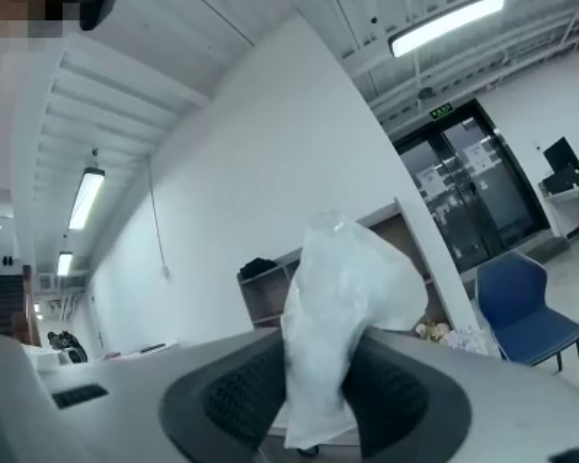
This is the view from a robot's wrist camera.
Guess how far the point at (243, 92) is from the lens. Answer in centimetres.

The point at (243, 92) sits about 137.4 cm away.

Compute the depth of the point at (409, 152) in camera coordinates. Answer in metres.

Around 3.182 m.

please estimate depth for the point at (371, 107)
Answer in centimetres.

It's about 229.4 cm away.

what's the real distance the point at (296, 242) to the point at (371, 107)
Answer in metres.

Somewhere around 2.187 m.

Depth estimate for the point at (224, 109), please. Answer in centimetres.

Looks like 146.8 cm.

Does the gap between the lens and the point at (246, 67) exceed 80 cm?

Yes.

